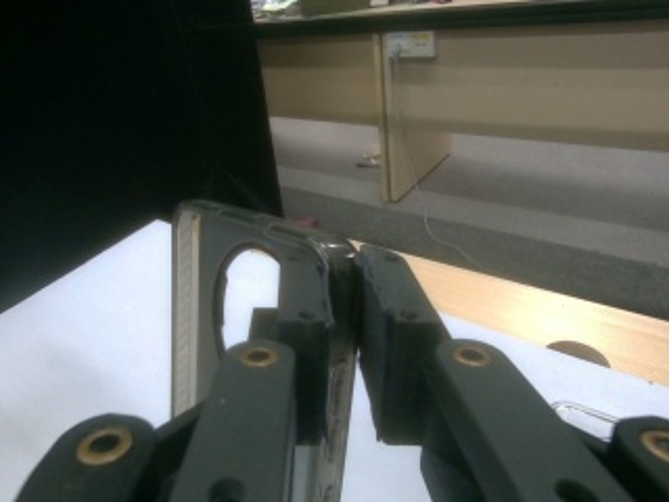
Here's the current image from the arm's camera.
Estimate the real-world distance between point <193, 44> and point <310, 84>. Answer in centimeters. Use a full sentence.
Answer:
Going straight from point <193, 44> to point <310, 84> covers 59.4 centimeters.
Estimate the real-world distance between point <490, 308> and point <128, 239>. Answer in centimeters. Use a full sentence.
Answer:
Going straight from point <490, 308> to point <128, 239> covers 46.7 centimeters.
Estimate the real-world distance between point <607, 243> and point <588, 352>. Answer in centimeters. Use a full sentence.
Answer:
Going straight from point <607, 243> to point <588, 352> covers 137.6 centimeters.
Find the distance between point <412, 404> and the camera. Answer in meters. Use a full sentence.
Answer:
In camera coordinates, point <412, 404> has a depth of 0.081 meters.
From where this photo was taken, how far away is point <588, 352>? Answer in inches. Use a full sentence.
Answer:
Point <588, 352> is at a depth of 15.5 inches.
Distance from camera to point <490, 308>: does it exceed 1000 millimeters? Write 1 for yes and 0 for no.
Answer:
0
